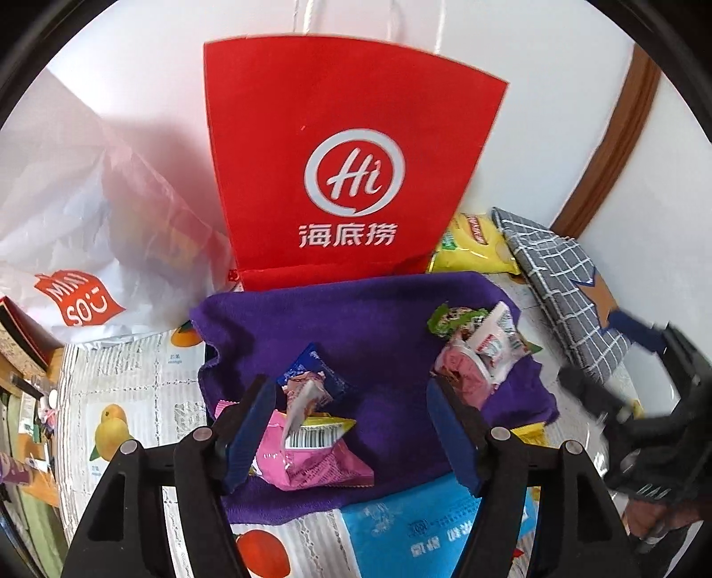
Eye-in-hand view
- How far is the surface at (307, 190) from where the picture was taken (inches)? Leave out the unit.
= 8.2
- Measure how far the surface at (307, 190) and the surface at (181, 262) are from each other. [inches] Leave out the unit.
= 5.3
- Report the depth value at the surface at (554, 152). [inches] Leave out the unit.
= 13.1
